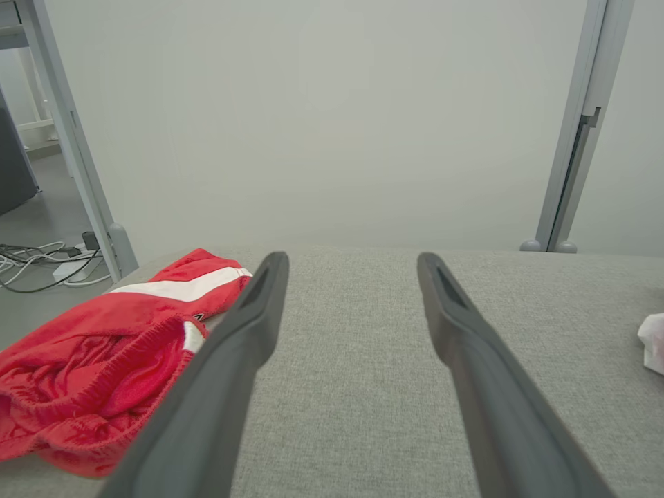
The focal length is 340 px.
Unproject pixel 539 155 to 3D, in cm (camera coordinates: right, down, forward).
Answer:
(37.9, -17.1, 57.7)

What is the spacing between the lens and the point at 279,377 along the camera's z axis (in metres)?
0.25

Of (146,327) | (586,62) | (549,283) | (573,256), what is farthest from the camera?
(586,62)

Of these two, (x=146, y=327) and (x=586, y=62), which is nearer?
(x=146, y=327)

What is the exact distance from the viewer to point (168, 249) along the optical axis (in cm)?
87.0

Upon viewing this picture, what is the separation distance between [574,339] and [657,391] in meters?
0.06

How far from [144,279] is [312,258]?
0.654 feet

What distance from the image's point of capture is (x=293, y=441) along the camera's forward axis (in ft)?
0.68

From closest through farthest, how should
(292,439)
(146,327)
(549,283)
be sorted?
(292,439), (146,327), (549,283)

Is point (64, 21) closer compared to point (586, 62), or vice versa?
point (586, 62)

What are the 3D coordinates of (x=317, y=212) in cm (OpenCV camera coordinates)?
(-3.0, -7.8, 73.5)

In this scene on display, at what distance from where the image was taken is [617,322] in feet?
0.86

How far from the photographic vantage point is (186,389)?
0.215 feet

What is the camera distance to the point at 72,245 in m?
1.28

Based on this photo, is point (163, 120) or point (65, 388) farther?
point (163, 120)

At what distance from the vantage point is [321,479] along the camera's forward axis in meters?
0.19

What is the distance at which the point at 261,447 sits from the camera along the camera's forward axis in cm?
20.6

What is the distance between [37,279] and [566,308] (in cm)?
144.0

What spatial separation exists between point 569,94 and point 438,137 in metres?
0.23

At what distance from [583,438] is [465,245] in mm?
533

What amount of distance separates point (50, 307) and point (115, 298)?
0.98 metres

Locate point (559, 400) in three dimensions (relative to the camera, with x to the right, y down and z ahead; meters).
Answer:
(0.148, 0.099, 0.207)

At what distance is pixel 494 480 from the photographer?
0.05 metres
